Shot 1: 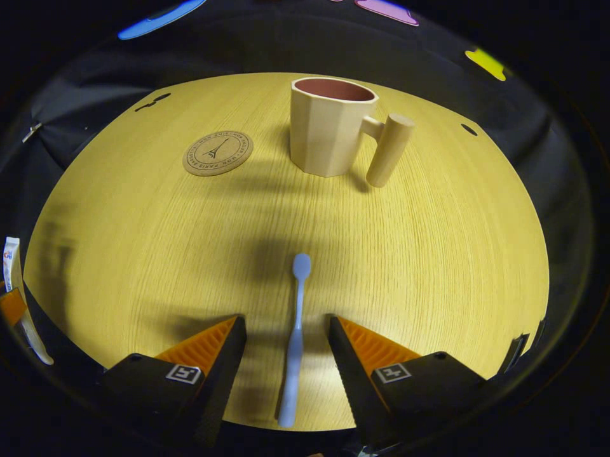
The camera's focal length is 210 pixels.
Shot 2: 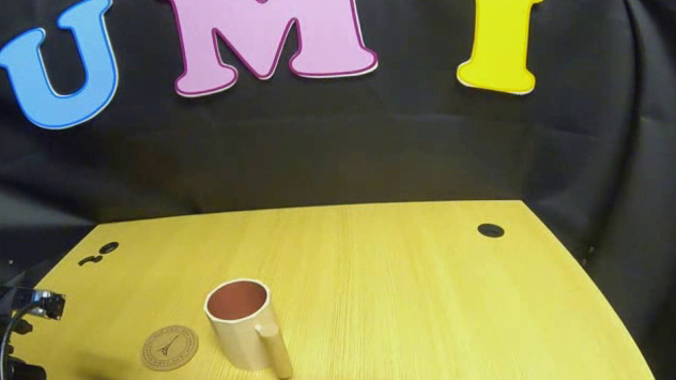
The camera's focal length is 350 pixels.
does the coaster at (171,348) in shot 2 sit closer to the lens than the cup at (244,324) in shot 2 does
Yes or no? No.
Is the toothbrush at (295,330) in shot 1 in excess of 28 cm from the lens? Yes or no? No.
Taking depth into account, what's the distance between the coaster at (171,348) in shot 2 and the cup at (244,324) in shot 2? 16 cm
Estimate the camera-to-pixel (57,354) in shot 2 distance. Pixel (57,354) in shot 2 sits about 34 cm away.
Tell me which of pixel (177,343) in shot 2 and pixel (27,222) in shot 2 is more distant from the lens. Pixel (27,222) in shot 2 is further away.
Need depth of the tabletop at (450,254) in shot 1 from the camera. Estimated at 18 cm.
